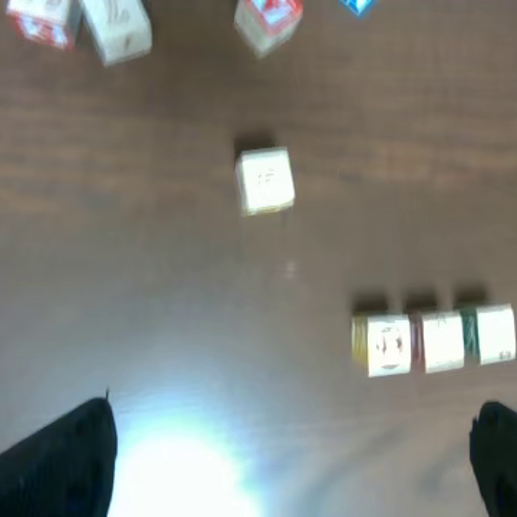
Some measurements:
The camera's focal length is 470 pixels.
to reach the red-faced cube located at x=40, y=23 the gripper should move how much each direction in its frame
Answer:
Left: 142 mm, up: 77 mm, forward: 218 mm
